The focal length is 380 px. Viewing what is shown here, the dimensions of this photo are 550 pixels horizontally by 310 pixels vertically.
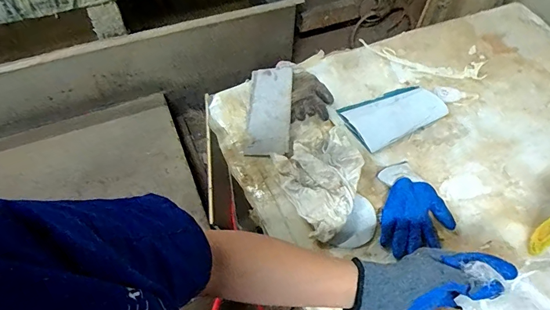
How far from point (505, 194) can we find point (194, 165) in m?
1.382

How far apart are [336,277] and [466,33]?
0.901m

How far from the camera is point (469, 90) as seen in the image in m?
0.942

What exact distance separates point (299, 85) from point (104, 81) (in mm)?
1039

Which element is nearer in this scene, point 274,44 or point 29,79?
point 29,79

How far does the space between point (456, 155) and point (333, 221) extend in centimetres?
33.7

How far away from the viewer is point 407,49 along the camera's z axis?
101.7cm

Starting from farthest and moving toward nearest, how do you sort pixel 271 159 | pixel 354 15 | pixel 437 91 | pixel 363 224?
pixel 354 15
pixel 437 91
pixel 271 159
pixel 363 224

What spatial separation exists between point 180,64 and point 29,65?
57.8 cm

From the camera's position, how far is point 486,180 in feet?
2.600

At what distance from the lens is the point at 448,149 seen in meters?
0.835

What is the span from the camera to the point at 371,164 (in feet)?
2.619

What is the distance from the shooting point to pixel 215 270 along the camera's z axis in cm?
41.9

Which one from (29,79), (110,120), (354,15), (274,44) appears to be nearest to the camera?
(29,79)

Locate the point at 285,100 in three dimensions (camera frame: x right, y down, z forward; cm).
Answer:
(2.5, -12.4, 87.6)

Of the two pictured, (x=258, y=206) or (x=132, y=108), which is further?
(x=132, y=108)

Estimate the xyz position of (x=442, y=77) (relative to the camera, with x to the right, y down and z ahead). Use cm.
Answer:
(42.6, -19.6, 96.9)

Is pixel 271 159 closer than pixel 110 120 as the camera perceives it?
Yes

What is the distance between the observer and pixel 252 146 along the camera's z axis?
32.59 inches

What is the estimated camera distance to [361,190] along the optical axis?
76.4 centimetres

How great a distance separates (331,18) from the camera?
2.156 meters

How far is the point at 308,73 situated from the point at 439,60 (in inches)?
14.12

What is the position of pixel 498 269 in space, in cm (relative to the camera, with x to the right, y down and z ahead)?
(25.9, 13.2, 44.4)
